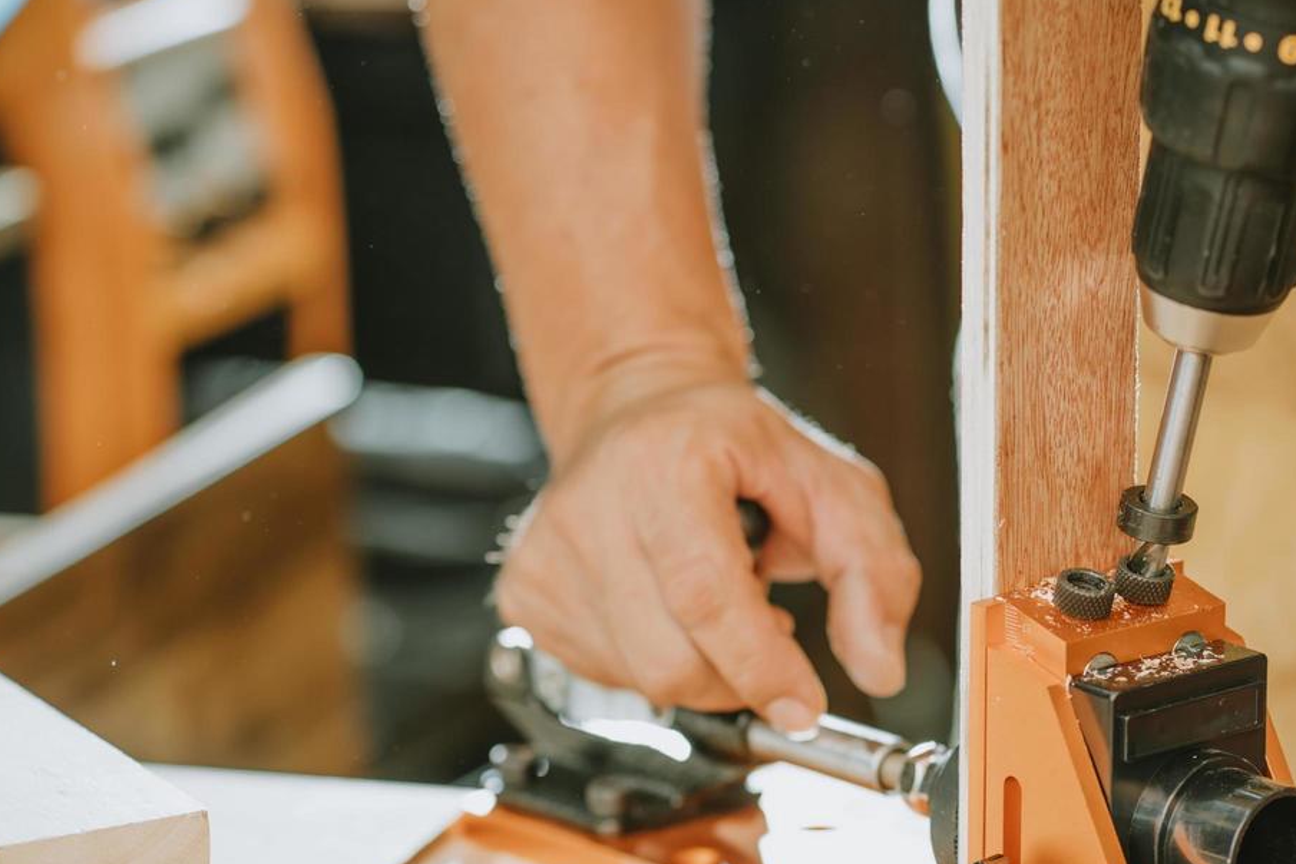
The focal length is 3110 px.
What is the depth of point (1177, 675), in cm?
73.7
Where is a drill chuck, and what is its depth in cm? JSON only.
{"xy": [1242, 122], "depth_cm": 68.7}
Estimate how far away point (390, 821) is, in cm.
88.9
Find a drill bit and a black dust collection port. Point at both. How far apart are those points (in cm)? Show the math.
Drill bit: at (1171, 447), depth: about 74.2 cm
Black dust collection port: at (1203, 803), depth: about 72.6 cm
Offset across the image: about 8.4 cm
Depth offset = 74.2 - 72.6 = 1.6 cm
Distance = sqrt(offset across the image^2 + depth offset^2) = sqrt(8.4^2 + 1.6^2) = 8.6 cm
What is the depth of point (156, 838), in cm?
74.3
